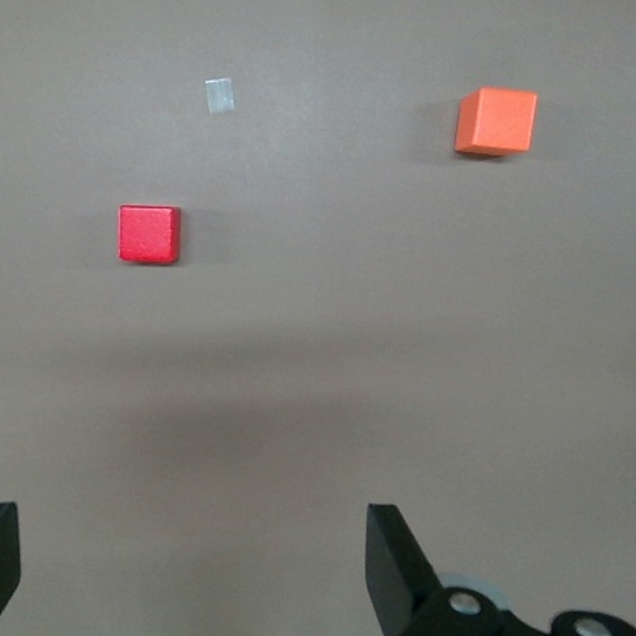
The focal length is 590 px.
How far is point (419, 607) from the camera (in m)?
0.111
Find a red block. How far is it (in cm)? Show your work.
Location: (149, 233)
Endpoints: (149, 206), (149, 265)
Span in pixels = 265 - 206 = 59 px
Actual span ≈ 5.2 cm
Distance = focal length · actual span / span in pixels = 590 · 5.2 / 59 = 52.0 cm
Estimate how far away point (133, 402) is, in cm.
59.4
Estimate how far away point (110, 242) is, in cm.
57.0
